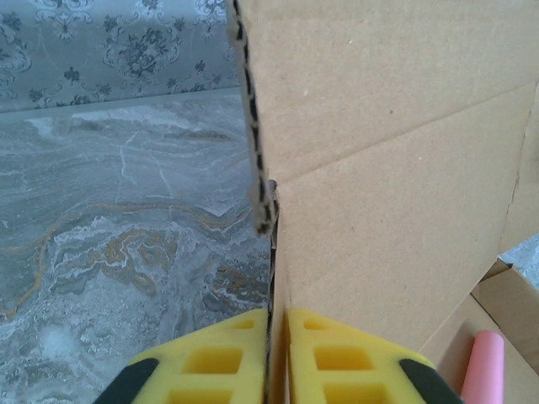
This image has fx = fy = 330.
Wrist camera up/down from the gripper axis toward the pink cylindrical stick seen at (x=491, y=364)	down
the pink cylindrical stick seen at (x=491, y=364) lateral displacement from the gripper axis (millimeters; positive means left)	-165
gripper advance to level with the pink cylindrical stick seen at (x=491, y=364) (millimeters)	107
